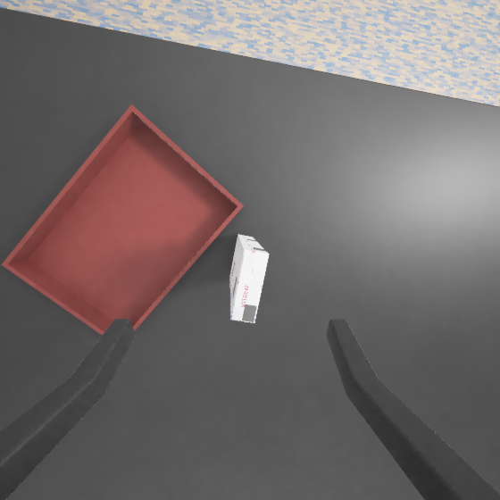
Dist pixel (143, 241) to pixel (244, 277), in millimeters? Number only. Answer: 141
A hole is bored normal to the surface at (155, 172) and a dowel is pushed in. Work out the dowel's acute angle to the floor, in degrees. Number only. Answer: 90
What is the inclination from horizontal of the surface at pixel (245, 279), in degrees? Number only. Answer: 0
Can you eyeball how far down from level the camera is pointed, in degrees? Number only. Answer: 80
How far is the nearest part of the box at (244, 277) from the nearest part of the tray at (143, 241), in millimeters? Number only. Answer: 15
